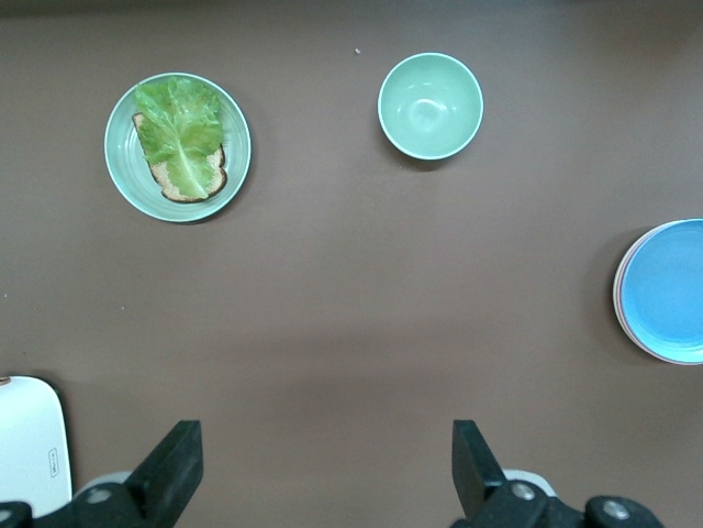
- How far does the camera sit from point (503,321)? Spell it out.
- sixty-one centimetres
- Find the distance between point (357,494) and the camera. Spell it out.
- sixty-three centimetres
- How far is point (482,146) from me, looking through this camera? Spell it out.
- sixty centimetres
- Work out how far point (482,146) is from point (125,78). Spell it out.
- fifty-one centimetres
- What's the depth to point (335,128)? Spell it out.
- sixty centimetres
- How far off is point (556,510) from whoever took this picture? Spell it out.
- ten centimetres
